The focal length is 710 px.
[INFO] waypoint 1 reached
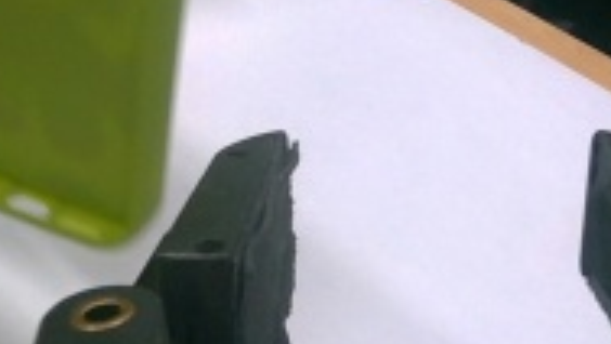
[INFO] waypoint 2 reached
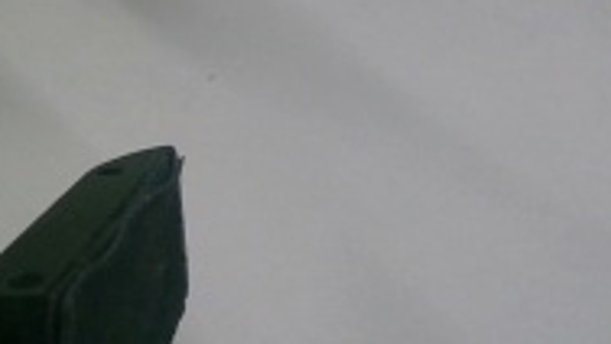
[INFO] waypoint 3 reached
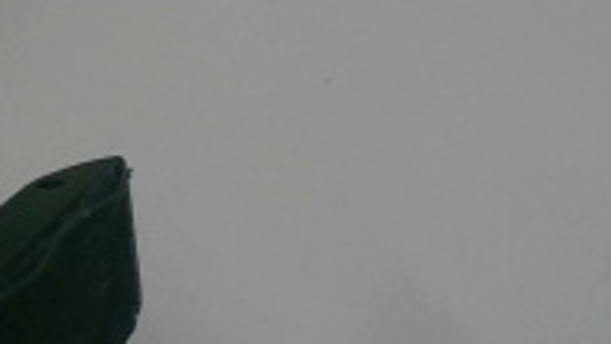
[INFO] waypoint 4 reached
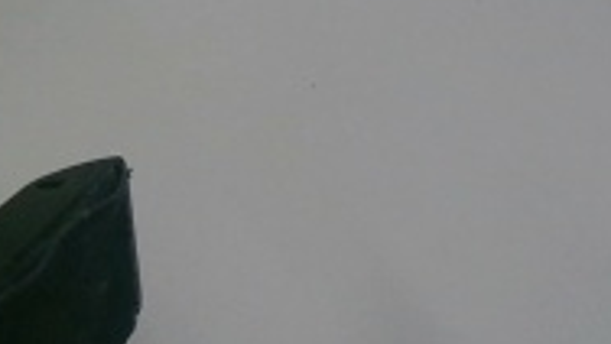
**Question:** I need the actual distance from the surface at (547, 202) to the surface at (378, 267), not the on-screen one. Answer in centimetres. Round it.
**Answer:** 8 cm

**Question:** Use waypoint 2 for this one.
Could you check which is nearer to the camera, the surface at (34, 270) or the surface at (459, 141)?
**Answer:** The surface at (34, 270)

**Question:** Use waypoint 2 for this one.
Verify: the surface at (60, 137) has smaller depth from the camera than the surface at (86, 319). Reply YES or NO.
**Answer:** NO

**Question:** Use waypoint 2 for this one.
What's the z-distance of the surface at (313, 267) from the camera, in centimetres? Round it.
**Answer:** 20 cm

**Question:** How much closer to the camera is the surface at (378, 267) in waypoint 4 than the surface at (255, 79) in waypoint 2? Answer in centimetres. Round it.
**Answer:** 4 cm

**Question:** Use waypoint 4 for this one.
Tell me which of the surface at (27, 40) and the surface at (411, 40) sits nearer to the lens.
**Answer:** The surface at (27, 40)

